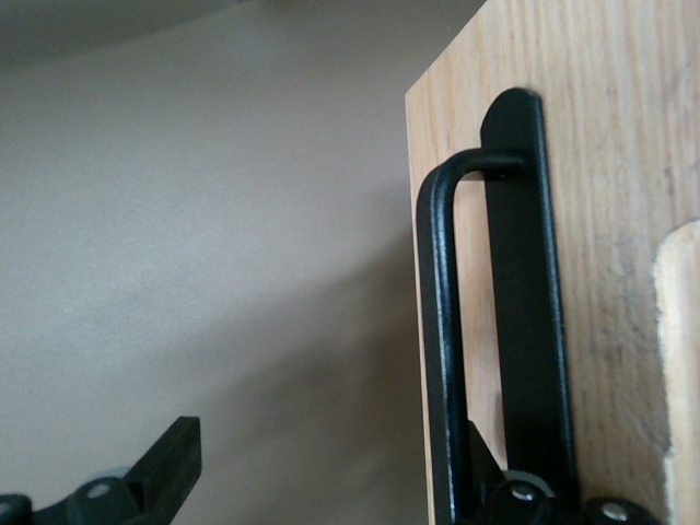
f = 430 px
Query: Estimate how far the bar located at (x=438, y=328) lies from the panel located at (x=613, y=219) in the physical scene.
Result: 51 millimetres
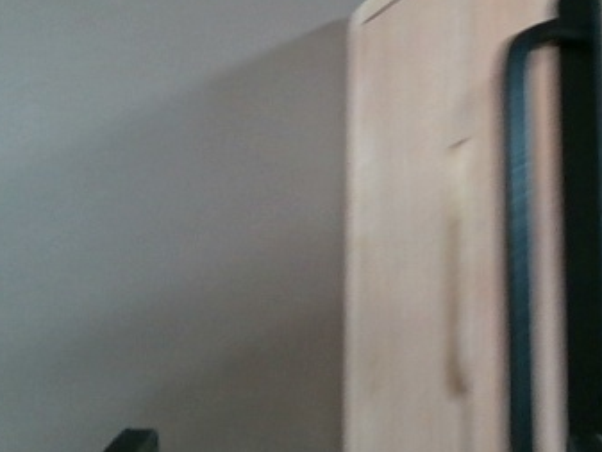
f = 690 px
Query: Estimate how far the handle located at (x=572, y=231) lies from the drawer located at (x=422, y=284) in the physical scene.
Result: 145 millimetres
